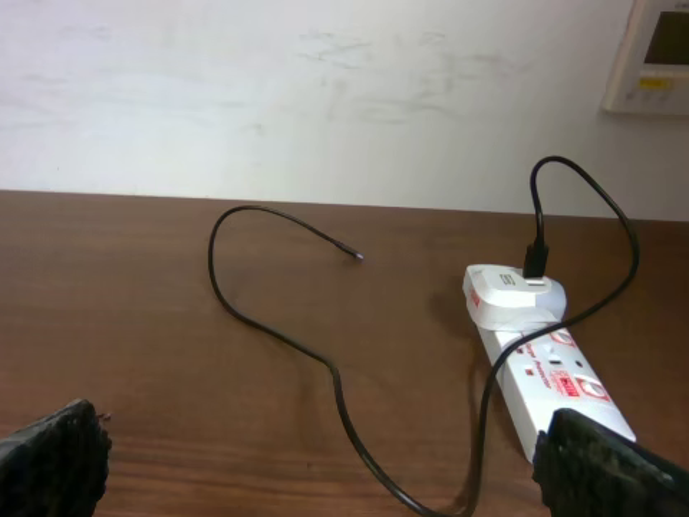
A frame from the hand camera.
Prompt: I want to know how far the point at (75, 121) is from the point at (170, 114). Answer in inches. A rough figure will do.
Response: 5 inches

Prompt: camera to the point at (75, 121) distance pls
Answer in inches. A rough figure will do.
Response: 23 inches

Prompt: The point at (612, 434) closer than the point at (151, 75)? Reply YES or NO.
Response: YES

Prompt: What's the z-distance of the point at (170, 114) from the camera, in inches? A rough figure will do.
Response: 23 inches

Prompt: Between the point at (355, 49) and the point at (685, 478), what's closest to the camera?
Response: the point at (685, 478)

